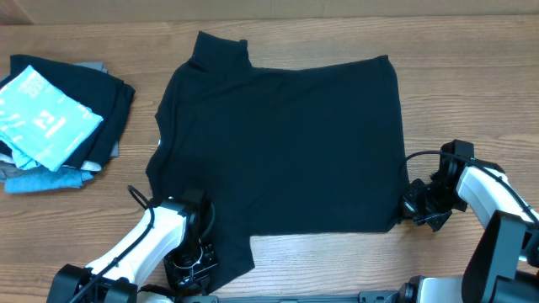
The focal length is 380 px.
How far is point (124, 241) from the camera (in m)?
0.515
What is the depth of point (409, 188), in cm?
81.3
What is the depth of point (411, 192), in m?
0.810
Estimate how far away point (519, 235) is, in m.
0.444
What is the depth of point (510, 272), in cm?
44.0
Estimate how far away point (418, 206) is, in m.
0.793
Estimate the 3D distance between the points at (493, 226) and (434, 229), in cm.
33.8
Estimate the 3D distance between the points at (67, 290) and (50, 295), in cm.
2.1
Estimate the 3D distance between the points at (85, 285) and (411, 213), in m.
0.625
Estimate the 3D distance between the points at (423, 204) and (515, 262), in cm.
33.8
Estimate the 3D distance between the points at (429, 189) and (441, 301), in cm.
23.9
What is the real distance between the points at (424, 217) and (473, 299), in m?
0.340
